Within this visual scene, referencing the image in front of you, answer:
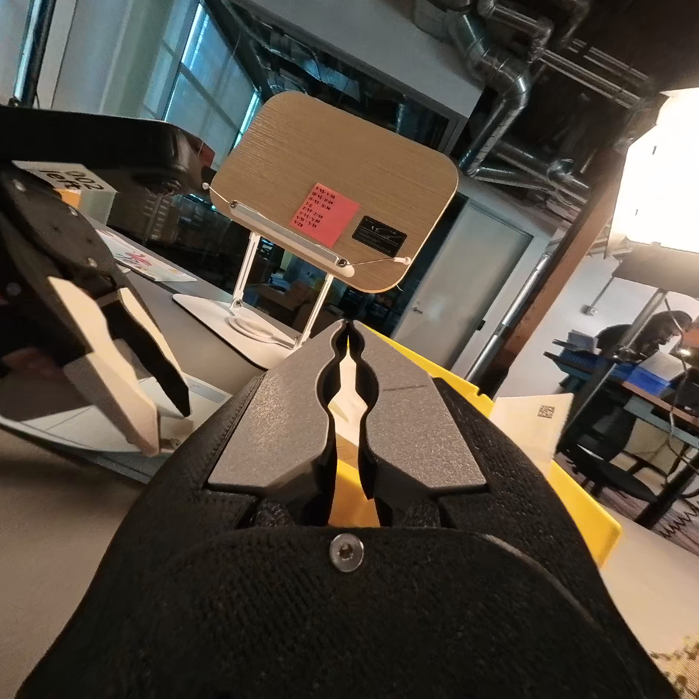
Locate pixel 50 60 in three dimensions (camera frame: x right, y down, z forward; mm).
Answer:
(-2447, -2366, 2402)

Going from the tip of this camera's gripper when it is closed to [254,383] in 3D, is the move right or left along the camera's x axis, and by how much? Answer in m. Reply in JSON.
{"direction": "left", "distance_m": 0.030}

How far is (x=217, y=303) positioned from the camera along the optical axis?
1.706 feet

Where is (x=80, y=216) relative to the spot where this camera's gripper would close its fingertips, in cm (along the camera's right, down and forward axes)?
(-17.3, -7.2, 3.6)

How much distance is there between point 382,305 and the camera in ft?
14.765

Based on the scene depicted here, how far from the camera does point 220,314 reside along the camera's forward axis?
0.478 meters

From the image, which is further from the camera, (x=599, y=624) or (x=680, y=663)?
(x=680, y=663)

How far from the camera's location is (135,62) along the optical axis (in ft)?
8.786

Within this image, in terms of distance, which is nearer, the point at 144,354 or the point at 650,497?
the point at 144,354

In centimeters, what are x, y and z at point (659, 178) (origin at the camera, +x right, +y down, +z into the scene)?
(52.1, -28.7, 49.4)

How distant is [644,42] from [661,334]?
2085 millimetres

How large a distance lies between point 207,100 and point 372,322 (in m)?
3.837

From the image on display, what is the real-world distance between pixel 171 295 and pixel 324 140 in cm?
33.7

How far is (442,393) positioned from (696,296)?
788mm

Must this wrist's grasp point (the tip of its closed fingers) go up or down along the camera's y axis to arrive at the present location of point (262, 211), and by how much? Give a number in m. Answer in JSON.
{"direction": "up", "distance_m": 0.196}

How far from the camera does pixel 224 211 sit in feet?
1.485

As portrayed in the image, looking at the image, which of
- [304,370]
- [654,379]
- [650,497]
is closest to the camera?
[304,370]

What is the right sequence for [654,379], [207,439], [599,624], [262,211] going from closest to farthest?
[599,624] → [207,439] → [262,211] → [654,379]

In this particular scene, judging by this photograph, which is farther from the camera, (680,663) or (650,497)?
(650,497)

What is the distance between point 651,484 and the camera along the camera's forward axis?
2.330 metres

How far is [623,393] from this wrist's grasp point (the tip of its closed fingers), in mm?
2245

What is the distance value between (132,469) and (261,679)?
0.176 m

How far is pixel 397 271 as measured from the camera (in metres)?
0.408

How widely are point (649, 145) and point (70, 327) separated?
2.450 ft

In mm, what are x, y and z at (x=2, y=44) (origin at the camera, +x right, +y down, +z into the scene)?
(-2583, -2272, 2182)

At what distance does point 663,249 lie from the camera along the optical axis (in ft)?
1.905

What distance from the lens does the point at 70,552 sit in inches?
4.87
